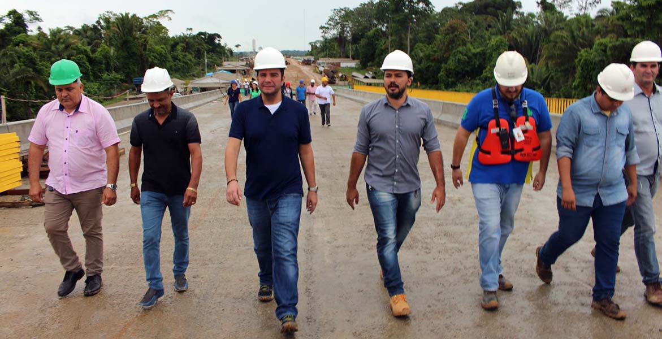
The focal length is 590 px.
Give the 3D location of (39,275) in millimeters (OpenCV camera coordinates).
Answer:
(-2696, 980, 5438)

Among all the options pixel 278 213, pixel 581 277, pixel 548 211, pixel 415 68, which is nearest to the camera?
pixel 278 213

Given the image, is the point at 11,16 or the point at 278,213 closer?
the point at 278,213

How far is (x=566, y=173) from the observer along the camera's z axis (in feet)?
14.4

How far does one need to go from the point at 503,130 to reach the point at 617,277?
1848mm

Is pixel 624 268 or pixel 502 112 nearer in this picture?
pixel 502 112

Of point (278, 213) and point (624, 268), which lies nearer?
point (278, 213)

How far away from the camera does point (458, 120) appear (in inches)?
746

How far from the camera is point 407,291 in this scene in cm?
498

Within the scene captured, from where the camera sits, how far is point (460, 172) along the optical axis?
4883 millimetres

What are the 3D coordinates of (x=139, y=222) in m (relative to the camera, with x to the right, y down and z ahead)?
(-2.37, 0.65, 7.29)

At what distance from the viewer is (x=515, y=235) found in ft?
21.2

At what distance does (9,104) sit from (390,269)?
36.2 m

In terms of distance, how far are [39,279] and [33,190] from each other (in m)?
0.90

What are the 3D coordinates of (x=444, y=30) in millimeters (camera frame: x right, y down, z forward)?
(14125, -17253, 73125)

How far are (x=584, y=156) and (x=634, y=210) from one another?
0.76m

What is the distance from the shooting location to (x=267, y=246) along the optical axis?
4.66 meters

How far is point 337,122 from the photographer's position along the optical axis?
21.3m

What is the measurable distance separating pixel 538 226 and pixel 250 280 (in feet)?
11.4

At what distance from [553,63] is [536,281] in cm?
3585

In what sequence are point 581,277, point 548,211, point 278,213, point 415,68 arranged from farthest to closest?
point 415,68, point 548,211, point 581,277, point 278,213

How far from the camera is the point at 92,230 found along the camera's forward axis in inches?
200

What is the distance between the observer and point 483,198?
15.0 ft
